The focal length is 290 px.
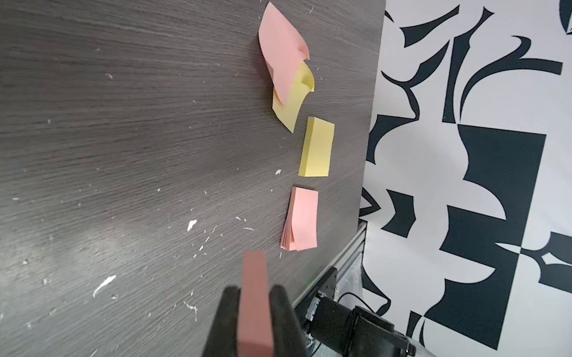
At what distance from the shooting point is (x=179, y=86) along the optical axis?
19.9cm

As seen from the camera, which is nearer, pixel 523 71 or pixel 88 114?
pixel 88 114

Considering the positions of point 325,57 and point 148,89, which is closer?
point 148,89

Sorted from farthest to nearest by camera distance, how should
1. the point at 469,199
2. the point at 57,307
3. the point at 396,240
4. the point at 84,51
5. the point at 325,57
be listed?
the point at 396,240 → the point at 469,199 → the point at 325,57 → the point at 57,307 → the point at 84,51

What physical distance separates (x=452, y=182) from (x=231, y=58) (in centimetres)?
61.7

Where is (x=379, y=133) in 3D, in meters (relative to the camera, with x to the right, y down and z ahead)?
(0.224, -0.108, 0.751)

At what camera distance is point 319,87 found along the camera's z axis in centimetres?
40.7

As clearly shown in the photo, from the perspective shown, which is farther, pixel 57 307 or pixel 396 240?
pixel 396 240

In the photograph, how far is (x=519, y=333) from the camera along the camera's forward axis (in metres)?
0.70

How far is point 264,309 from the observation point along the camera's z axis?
85mm

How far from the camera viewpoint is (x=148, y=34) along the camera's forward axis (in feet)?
0.55

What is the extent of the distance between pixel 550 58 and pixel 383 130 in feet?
1.01

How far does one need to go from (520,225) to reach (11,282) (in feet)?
2.58

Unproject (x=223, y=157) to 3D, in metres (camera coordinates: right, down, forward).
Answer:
(-0.058, -0.019, 0.261)

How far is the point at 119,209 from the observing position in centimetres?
18.1

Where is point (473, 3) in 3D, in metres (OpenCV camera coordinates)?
(0.375, -0.335, 0.606)

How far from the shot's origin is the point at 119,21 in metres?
0.15

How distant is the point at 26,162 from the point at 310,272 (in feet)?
1.49

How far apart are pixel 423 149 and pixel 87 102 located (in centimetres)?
70.2

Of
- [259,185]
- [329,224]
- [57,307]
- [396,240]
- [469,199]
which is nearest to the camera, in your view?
[57,307]

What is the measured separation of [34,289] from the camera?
0.487 ft

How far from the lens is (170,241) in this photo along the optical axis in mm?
228

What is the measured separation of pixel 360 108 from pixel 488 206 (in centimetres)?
33.1
